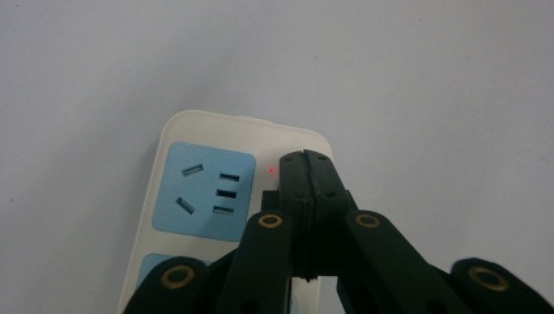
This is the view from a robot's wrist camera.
What's the camera's distance to point (x=320, y=104)? approx. 6.0 inches
Give me the range from the camera to the small red light at pixel (x=271, y=172). approx. 4.5 inches
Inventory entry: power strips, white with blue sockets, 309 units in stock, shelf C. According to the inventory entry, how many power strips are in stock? 309 units
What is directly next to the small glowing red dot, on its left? A blue socket panel
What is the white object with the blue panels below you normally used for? It is used to supply electricity to several plugged-in devices.
What's the depth to the white power strip at pixel (x=196, y=196)? approx. 4.3 inches
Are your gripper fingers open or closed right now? Your gripper fingers are closed together.
